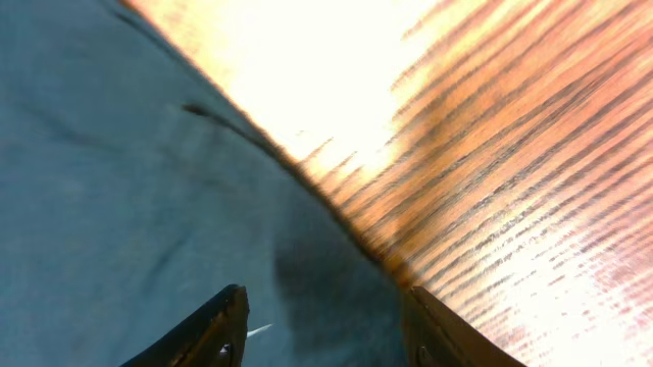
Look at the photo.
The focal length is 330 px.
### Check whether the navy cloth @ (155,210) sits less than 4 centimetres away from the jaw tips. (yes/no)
No

